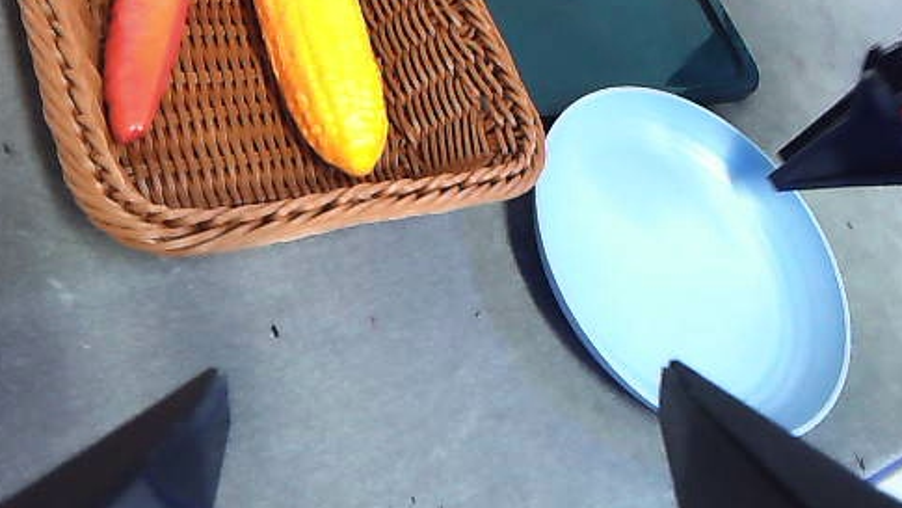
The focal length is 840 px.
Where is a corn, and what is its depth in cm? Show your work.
Pixel: (307, 6)
Edges: (269, 50), (363, 21)
Size in pixels = sqrt((363 - 269)**2 + (50 - 21)**2) = 98 px
True size ~ 4.2 cm
Distance from the camera = focal length * true size / size in pixels = 840 * 4.2 / 98 = 36.0 cm
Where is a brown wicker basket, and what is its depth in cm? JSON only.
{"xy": [224, 175], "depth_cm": 35.3}
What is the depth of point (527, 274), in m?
0.41
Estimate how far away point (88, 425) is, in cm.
29.6
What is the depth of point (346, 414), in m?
0.34
